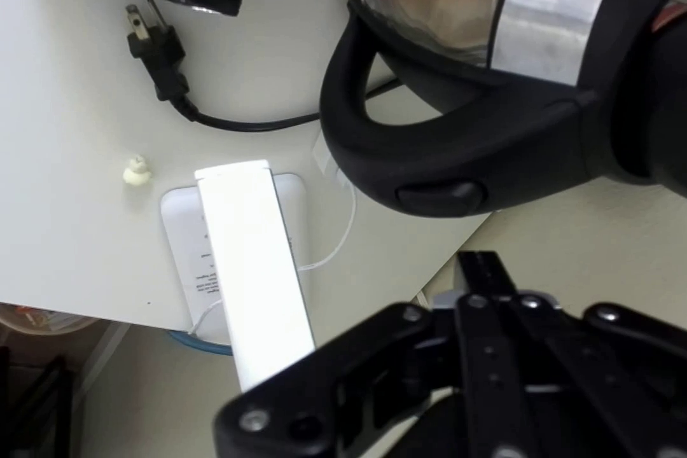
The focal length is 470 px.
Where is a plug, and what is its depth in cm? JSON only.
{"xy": [153, 40], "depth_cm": 26.7}
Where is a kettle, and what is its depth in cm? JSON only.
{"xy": [628, 91], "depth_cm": 16.0}
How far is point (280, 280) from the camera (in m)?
0.213
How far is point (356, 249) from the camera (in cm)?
46.4
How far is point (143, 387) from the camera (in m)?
1.055
